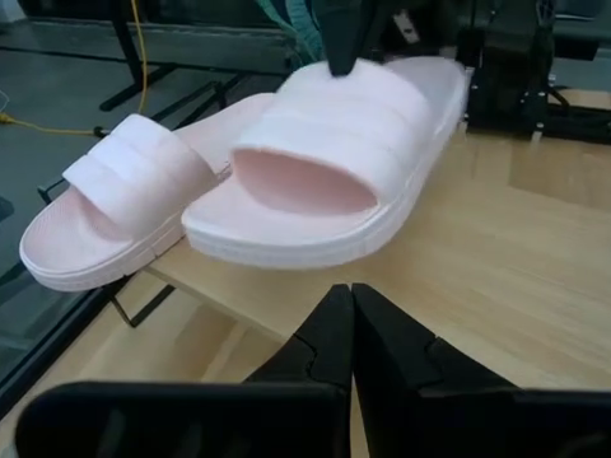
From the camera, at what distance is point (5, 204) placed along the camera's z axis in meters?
1.446

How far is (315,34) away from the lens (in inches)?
22.20

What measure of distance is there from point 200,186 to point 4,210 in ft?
4.832

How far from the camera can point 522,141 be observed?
25.19 inches

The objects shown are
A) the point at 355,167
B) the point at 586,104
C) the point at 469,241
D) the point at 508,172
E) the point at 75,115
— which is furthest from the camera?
the point at 75,115

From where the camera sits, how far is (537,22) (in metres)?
0.546

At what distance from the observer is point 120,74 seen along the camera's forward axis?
133.88 inches

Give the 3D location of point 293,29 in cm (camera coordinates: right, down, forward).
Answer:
(-1.7, -27.1, 56.1)

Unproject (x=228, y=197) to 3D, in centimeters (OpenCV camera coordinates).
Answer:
(-4.8, -1.9, 25.7)

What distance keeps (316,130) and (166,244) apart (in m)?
0.150

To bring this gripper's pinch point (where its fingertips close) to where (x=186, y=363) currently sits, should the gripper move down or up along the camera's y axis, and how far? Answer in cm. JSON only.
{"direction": "down", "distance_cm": 11.0}

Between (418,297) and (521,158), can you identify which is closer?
(418,297)

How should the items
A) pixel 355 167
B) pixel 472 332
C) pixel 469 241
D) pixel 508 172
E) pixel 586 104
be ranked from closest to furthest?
1. pixel 355 167
2. pixel 472 332
3. pixel 469 241
4. pixel 508 172
5. pixel 586 104

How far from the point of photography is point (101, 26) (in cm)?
444.3

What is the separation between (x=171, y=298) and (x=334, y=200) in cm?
29.8

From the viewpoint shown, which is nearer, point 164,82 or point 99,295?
point 99,295

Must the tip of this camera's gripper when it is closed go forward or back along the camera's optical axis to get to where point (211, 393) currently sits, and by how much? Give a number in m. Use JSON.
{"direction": "back", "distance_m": 0.074}

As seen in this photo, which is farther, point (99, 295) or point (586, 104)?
point (586, 104)

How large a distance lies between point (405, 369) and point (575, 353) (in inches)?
8.30

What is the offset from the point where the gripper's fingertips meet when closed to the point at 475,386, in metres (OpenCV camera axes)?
(0.014, 0.002, -0.051)

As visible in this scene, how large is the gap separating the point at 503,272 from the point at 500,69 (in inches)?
18.64

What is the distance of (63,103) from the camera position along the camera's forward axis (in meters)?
3.073

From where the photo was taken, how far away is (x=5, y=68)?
3.701 m

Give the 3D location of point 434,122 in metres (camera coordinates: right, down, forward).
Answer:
(0.074, -0.061, 0.236)

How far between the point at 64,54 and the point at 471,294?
4673mm

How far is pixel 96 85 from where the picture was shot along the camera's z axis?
3.278 metres

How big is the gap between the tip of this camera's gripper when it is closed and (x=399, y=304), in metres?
0.155
